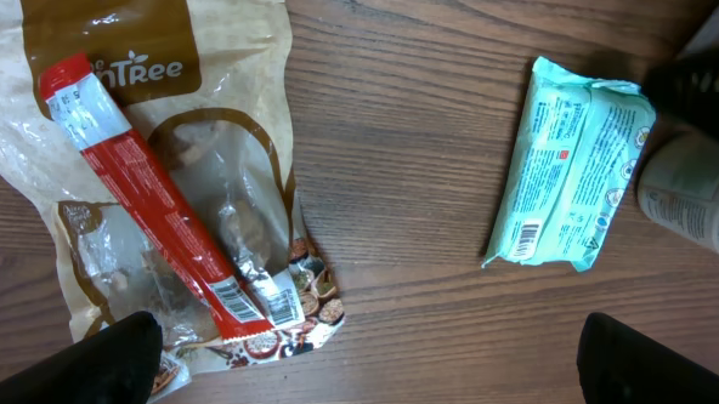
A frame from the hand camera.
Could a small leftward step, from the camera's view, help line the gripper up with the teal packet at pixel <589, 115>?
No
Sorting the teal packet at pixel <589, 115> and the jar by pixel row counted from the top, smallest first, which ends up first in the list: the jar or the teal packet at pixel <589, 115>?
The teal packet
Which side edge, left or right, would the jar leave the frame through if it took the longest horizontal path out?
Left
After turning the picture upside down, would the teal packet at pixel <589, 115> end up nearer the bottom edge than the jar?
Yes
